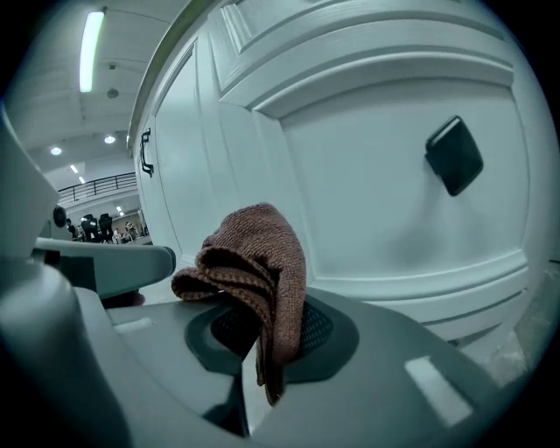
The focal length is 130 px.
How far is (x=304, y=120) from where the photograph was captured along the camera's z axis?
0.073 m

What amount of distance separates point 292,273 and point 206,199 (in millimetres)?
131

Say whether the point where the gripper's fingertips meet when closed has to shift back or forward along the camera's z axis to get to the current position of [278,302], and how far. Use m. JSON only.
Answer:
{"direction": "back", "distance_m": 0.034}

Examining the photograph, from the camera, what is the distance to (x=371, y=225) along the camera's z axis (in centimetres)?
7.7

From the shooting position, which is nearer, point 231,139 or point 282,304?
point 282,304

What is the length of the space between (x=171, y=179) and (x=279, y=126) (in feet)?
0.723

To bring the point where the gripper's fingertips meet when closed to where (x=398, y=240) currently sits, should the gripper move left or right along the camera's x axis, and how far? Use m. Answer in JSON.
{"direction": "right", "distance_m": 0.086}

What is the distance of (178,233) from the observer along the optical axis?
0.222 metres

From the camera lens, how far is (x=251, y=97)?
0.077 m

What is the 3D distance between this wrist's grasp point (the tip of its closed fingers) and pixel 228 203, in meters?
0.083

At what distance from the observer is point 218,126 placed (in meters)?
0.105

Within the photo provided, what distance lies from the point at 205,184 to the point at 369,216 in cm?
16.3

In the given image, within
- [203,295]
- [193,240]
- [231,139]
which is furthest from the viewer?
[193,240]

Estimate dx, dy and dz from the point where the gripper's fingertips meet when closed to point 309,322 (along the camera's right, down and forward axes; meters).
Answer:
(0.025, 0.010, -0.039)

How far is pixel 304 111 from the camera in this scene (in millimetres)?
71

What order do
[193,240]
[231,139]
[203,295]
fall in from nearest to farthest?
1. [203,295]
2. [231,139]
3. [193,240]

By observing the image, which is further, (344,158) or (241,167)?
(241,167)

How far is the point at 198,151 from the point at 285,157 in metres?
0.117

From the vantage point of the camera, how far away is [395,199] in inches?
2.48

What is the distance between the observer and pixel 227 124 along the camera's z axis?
0.095 metres

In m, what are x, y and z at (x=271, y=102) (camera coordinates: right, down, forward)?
(-0.005, -0.079, 0.073)

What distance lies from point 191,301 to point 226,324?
0.087 ft

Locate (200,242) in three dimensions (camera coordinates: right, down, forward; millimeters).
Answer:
(-121, 36, 184)

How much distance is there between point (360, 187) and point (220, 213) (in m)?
0.134

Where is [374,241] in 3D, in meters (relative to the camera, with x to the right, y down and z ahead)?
(0.066, 0.015, 0.078)

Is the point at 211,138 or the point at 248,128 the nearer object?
the point at 248,128

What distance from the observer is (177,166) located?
0.169 meters
